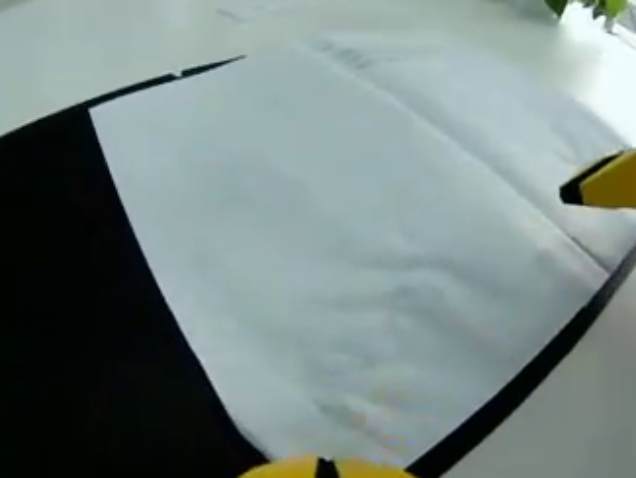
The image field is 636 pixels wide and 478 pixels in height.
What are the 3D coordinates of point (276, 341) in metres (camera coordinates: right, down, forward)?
(-0.015, 0.037, 0.147)

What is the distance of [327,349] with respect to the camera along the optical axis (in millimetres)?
146

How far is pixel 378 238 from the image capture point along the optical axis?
184 millimetres

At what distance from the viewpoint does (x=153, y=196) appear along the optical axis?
19.7 centimetres

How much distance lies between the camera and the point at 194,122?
24.6 centimetres

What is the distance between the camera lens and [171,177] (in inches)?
8.16

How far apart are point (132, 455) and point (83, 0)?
73.8 cm

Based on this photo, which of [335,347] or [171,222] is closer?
[335,347]

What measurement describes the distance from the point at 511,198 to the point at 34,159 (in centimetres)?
29.2

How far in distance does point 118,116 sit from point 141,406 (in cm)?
20.5

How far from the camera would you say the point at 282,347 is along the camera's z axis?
0.476 feet

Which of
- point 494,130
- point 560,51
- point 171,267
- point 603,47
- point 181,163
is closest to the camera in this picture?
point 171,267

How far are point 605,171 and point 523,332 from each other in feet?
0.250

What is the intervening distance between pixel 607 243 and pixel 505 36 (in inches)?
17.51

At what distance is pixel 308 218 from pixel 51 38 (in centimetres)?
46.9

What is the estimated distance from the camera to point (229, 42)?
358mm

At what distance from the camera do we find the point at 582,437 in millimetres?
126

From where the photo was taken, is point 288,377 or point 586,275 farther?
point 586,275

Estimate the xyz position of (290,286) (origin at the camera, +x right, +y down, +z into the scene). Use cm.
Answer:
(-1.1, 1.9, 16.4)

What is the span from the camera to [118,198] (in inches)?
7.71

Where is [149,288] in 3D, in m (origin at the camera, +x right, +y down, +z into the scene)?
(-0.069, 0.020, 0.159)

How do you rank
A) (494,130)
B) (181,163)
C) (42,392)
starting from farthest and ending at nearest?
1. (494,130)
2. (181,163)
3. (42,392)

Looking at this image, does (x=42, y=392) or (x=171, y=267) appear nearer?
(x=42, y=392)
